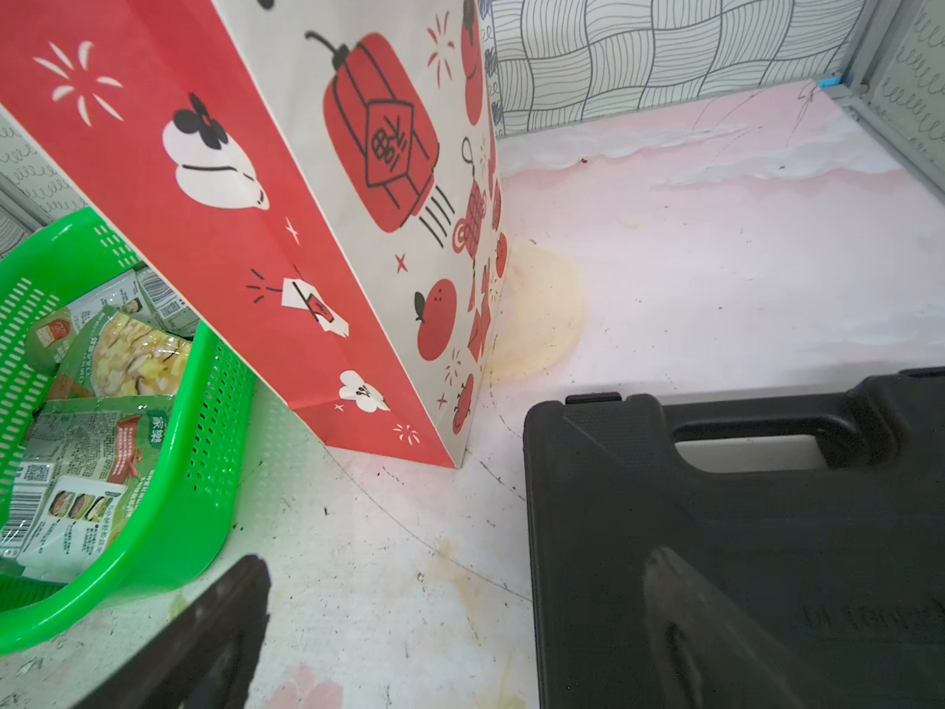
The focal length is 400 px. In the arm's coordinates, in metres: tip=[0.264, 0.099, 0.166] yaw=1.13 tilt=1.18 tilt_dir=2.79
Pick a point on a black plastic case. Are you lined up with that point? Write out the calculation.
Black plastic case: pixel (781, 520)
Going straight down, the gripper lands at: (514, 649)
Offset right in the image ≈ 0.116 m
Offset up in the image ≈ 0.033 m
Image right, in the arm's axes = (cos(yaw), sin(yaw)) = (cos(1.13), sin(1.13)) = (0.427, 0.904)
Image up, in the arm's axes = (-sin(yaw), cos(yaw)) = (-0.904, 0.427)
Move = offset right * image right + offset up * image up = 0.116 * (0.427, 0.904) + 0.033 * (-0.904, 0.427) = (0.020, 0.119) m
New position = tip + move = (0.264, 0.099) + (0.020, 0.119) = (0.284, 0.218) m
Distance to move = sqrt(0.020^2 + 0.119^2) = 0.121 m
Lined up (within 0.02 m)? 0.121 >= 0.02, so no
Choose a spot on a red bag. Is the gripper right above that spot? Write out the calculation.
Red bag: pixel (231, 199)
Going straight down, the gripper lands at: (514, 649)
Offset right in the image ≈ -0.083 m
Offset up in the image ≈ 0.120 m
Image right, in the arm's axes = (cos(yaw), sin(yaw)) = (cos(1.13), sin(1.13)) = (0.427, 0.904)
Image up, in the arm's axes = (-sin(yaw), cos(yaw)) = (-0.904, 0.427)
Move = offset right * image right + offset up * image up = -0.083 * (0.427, 0.904) + 0.120 * (-0.904, 0.427) = (-0.144, -0.024) m
New position = tip + move = (0.264, 0.099) + (-0.144, -0.024) = (0.120, 0.075) m
Distance to move = sqrt((-0.144)^2 + (-0.024)^2) = 0.146 m
Lined up (within 0.02 m)? 0.146 >= 0.02, so no
